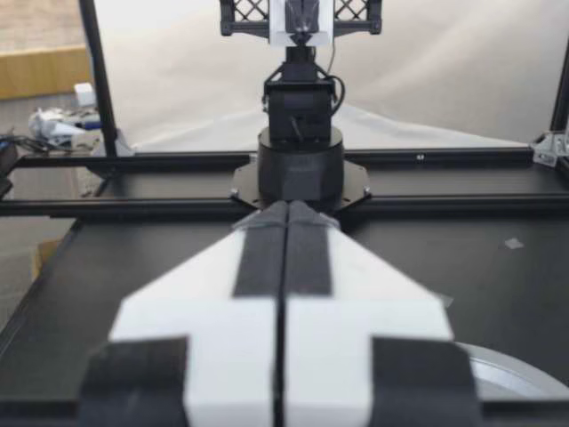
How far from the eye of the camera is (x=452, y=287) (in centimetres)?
64.5

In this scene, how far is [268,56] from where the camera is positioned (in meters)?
1.011

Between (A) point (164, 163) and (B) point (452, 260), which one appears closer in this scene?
(B) point (452, 260)

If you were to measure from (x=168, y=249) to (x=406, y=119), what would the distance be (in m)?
0.605

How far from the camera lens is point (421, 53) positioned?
1048 millimetres

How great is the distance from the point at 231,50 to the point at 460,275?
568 millimetres

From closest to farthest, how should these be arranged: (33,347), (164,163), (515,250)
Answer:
(33,347) → (515,250) → (164,163)

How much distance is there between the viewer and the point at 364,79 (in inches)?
43.33

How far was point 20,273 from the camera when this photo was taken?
70.26 inches

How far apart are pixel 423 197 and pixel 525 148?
0.286m

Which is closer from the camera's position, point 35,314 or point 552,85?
point 35,314

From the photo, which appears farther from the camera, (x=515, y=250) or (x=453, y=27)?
(x=453, y=27)

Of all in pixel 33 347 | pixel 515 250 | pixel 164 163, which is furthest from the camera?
pixel 164 163

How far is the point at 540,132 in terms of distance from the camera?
1.035 meters

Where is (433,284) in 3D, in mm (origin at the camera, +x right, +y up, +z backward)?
(174, -72, -651)

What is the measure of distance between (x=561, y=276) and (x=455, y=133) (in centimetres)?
47.2

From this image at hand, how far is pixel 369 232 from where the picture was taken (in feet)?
2.483

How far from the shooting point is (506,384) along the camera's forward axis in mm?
508

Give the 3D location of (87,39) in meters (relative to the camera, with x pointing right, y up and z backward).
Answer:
(-0.290, 0.272, -0.843)

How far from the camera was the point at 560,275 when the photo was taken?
66.4 cm

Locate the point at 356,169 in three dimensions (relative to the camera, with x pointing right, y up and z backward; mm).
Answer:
(114, 81, -874)

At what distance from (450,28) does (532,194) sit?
370 millimetres

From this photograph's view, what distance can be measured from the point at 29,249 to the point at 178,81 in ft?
3.884
